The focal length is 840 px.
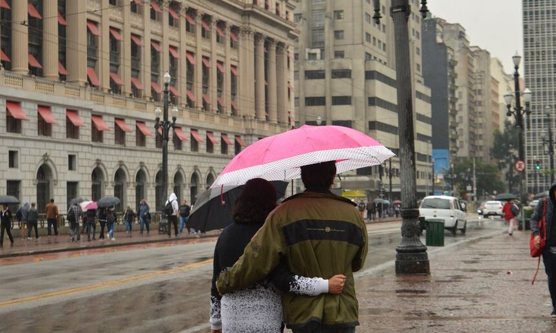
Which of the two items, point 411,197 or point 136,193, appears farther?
point 136,193

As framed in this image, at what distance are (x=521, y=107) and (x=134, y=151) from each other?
34426 millimetres

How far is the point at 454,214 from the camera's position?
39.3 meters

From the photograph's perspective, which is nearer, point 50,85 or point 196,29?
point 50,85

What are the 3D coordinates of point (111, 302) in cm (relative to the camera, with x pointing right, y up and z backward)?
(-282, -230, -1419)

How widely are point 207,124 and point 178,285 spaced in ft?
192

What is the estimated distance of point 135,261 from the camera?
2427cm

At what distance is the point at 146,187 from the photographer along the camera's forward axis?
219 feet

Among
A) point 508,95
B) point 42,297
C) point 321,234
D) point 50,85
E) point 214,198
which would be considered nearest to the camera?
point 321,234

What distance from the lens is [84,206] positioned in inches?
1638

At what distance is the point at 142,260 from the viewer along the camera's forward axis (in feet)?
81.4

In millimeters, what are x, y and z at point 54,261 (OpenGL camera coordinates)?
(-6715, -2865, -25286)

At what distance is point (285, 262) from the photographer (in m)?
4.87

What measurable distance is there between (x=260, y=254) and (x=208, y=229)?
182 cm

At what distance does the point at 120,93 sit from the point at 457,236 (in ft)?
114

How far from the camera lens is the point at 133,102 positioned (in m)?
65.2

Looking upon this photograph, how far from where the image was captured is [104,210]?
42446 millimetres

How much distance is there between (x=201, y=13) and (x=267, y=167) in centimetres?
7143

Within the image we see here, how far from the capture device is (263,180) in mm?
5275

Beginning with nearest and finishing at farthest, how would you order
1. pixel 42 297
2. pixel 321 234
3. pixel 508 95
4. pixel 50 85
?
pixel 321 234 → pixel 42 297 → pixel 508 95 → pixel 50 85

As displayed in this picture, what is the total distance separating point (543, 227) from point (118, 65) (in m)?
57.5

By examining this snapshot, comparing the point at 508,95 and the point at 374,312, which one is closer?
the point at 374,312

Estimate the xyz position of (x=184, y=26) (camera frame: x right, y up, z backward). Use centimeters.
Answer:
(-807, 1207, -7273)
